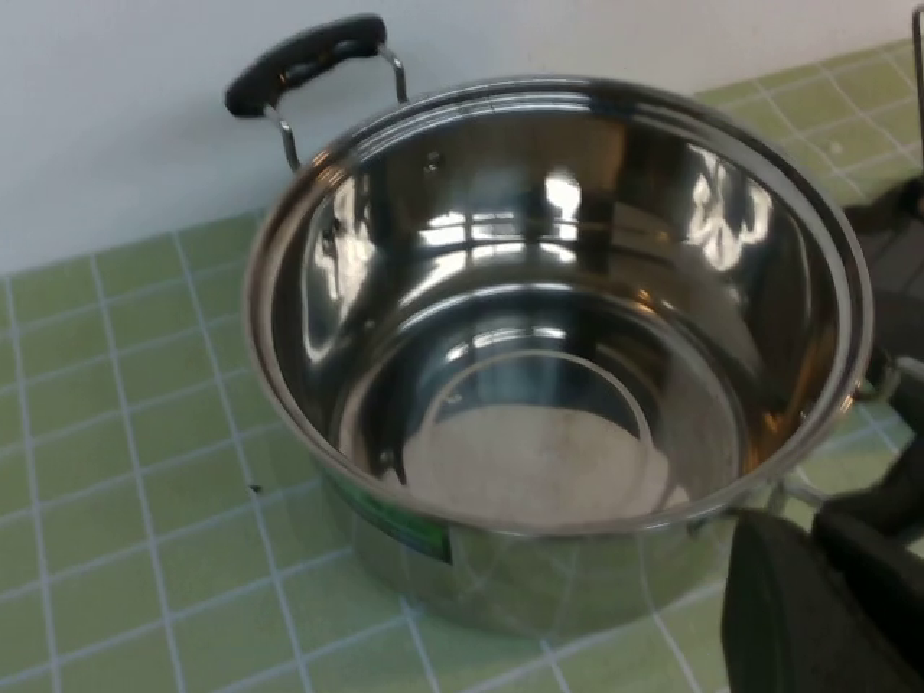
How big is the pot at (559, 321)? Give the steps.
Real size: about 22.5 cm
Edge pixels: (247, 274), (831, 426)
Size in the image = sqrt((831 - 247)^2 + (426 - 274)^2) = 603 px
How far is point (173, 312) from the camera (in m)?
0.531
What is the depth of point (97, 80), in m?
0.474
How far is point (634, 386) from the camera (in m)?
0.469
